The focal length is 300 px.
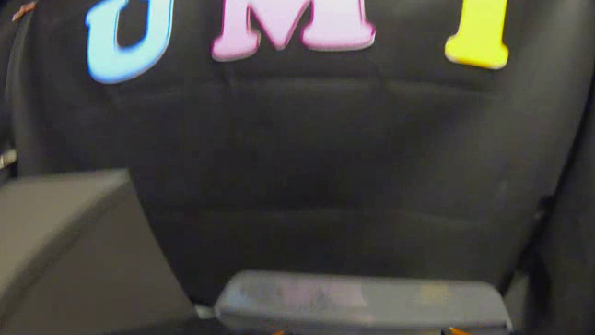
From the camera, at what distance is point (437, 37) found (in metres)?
0.554

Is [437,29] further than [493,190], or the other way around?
[493,190]

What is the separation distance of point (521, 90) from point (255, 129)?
2.134ft

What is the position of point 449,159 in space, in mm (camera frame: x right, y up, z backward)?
(367, 33, -672)

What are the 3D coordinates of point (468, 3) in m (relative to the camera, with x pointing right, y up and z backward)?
(0.338, 0.449, -0.503)

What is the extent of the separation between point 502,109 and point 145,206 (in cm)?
100.8

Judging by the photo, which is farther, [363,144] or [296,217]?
[296,217]

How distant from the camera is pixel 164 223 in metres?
0.844

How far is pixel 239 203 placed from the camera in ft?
2.594

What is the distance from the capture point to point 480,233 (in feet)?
2.467

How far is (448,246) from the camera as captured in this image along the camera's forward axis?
30.84 inches

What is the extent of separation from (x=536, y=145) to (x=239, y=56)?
784 millimetres

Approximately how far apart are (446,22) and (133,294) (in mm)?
755

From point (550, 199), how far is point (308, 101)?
0.784m

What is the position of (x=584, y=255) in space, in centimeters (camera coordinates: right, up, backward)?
(76.9, -24.3, -50.8)

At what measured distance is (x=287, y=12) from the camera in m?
0.575

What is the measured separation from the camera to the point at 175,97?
26.80 inches

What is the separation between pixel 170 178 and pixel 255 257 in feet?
1.200

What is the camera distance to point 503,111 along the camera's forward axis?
601mm

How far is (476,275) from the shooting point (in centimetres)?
82.2

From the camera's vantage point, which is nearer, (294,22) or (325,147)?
(294,22)
